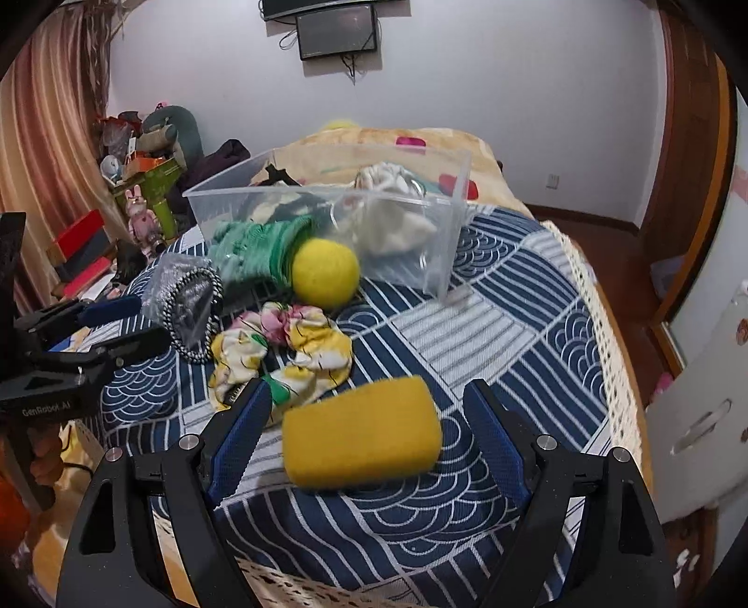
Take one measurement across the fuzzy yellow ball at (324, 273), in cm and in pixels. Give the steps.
Actual size ≈ 4.5 cm
Edge pixels: (292, 263), (357, 284)
Apparent size = √((357 − 292)² + (284 − 263)²) = 68 px
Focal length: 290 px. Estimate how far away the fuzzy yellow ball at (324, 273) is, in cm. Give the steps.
Distance = focal length × actual size ÷ apparent size = 290 × 4.5 ÷ 68 = 19.2 cm
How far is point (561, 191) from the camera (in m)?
1.391
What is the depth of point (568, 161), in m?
1.243
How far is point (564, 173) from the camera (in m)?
1.306
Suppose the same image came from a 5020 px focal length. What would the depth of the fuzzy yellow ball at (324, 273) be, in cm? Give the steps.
Distance = focal length × actual size ÷ apparent size = 5020 × 4.5 ÷ 68 = 332.2 cm
